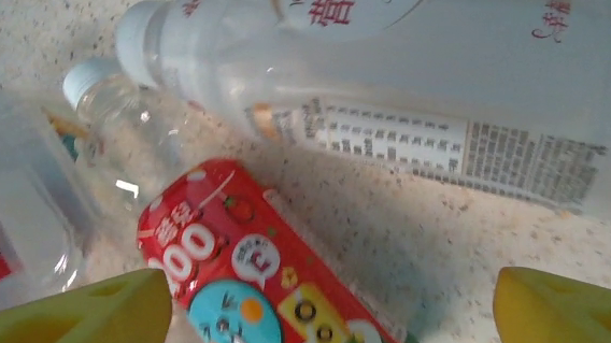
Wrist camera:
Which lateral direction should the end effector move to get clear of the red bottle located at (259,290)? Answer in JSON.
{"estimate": "right"}
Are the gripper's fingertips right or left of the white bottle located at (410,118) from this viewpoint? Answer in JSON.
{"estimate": "left"}
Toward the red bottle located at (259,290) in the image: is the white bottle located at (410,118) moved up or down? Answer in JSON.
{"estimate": "down"}
